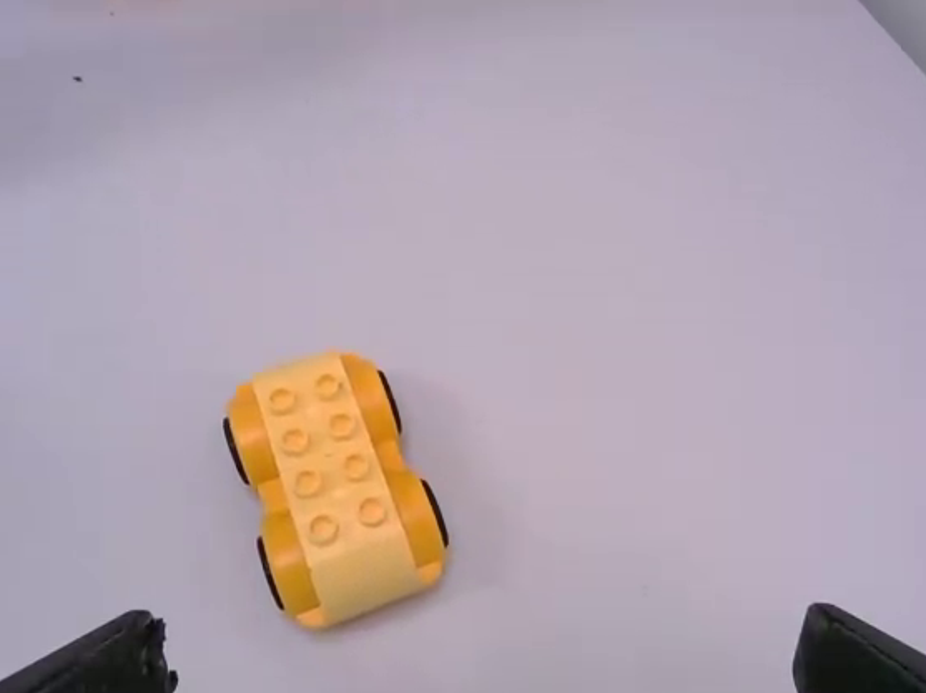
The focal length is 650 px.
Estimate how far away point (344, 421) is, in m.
0.22
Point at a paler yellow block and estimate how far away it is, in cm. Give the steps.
Position in the image: (354, 540)
Edges: (292, 363), (374, 607)
Apparent span = sqrt((374 - 292)**2 + (607 - 363)**2) = 257 px
Real span ~ 8.7 cm
Depth = focal length * real span / apparent span = 650 * 8.7 / 257 = 22.0 cm
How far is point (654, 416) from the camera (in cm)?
27.4
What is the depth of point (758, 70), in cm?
38.8
